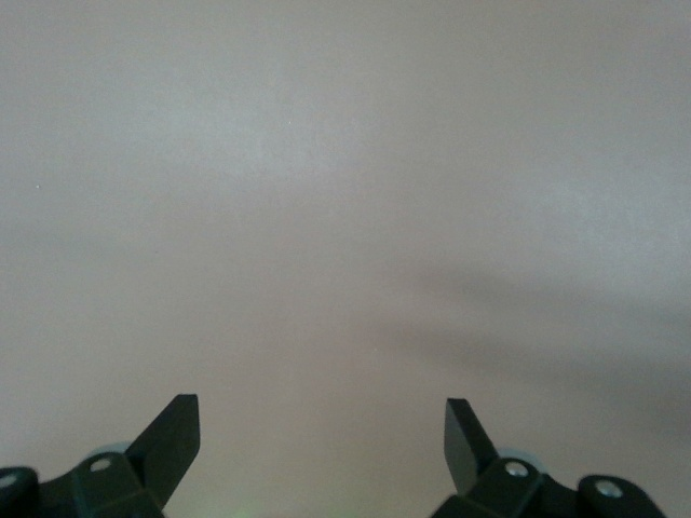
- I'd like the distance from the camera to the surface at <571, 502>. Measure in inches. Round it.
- I'd estimate 4 in.
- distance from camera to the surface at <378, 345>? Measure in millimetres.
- I'd say 629 mm.
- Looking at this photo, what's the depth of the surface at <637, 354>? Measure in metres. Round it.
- Maybe 0.61 m.
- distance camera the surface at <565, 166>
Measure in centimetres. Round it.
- Estimated at 58 cm.
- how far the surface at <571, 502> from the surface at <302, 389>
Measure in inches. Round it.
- Estimated: 23 in.
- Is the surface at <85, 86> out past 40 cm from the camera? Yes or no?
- Yes
